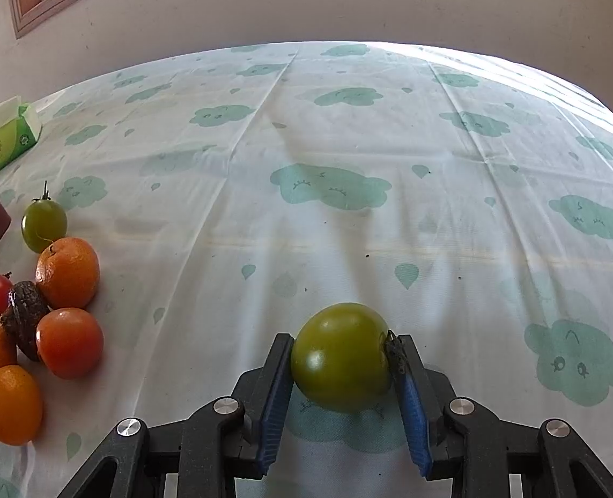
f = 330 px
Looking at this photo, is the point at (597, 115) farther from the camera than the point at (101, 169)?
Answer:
yes
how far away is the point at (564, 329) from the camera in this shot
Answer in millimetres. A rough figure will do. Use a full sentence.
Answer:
Along the camera's viewing axis, the point at (564, 329) is 119 millimetres out.
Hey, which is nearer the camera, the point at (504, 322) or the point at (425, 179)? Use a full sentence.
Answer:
Of the point at (504, 322) and the point at (425, 179), the camera is closer to the point at (504, 322).
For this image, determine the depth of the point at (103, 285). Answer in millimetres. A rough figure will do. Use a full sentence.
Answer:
Looking through the camera, the point at (103, 285) is about 159 millimetres away.
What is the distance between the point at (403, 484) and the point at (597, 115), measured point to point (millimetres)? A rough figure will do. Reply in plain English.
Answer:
Straight-line distance, the point at (403, 484) to the point at (597, 115): 498 millimetres.
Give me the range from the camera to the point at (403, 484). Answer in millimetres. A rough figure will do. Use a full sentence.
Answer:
Measured from the camera, the point at (403, 484) is 90 millimetres away.
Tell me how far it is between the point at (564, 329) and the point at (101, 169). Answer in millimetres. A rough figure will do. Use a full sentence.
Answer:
The Euclidean distance from the point at (564, 329) to the point at (101, 169) measures 347 millimetres.
